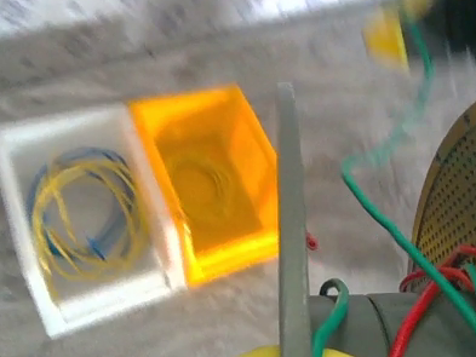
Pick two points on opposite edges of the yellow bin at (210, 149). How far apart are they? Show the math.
Actual size ≈ 18.6 cm
Edges: (189, 94), (248, 266)
Size in pixels = √((248 - 189)² + (266 - 94)²) = 182 px
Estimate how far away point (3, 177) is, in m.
0.393
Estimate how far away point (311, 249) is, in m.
0.536
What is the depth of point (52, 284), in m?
0.410
